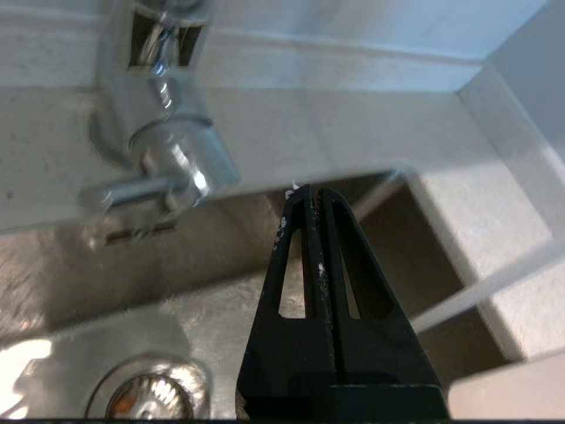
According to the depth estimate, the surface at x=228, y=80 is 29.7 cm from the camera.
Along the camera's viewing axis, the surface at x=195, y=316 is 42.7 cm out.
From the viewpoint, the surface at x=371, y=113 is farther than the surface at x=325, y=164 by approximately 5.7 cm.
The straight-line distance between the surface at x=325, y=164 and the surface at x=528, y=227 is 24.4 cm.
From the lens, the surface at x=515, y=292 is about 33.8 cm away.
